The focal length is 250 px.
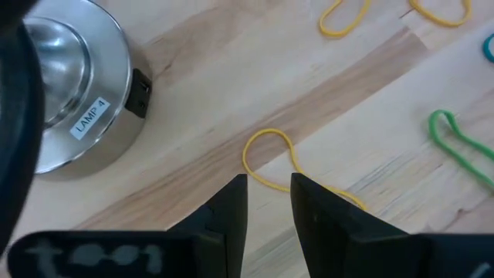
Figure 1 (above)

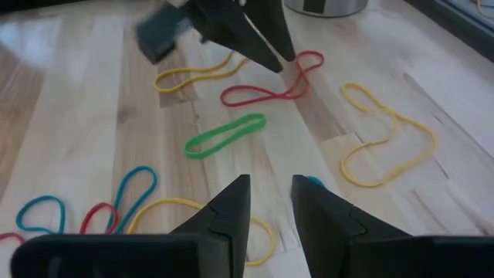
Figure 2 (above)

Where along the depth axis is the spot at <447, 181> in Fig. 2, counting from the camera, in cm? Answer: 19.2 cm
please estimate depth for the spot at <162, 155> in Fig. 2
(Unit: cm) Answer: 22.0 cm
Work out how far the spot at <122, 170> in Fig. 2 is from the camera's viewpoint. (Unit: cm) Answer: 21.2 cm
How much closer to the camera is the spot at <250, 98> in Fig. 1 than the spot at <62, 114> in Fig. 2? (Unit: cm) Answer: 7.2 cm
